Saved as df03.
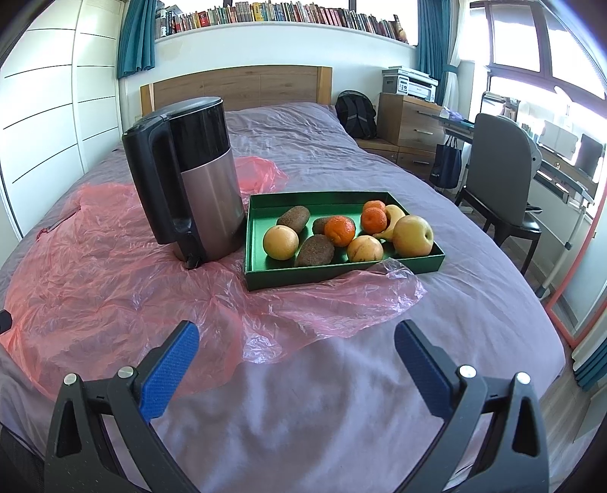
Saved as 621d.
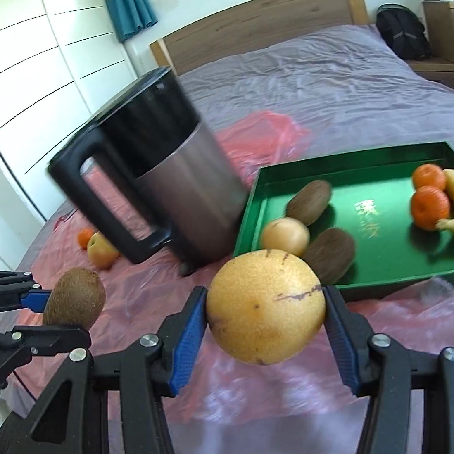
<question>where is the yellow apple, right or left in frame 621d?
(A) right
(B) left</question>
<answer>(B) left</answer>
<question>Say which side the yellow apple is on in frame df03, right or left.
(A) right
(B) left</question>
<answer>(A) right</answer>
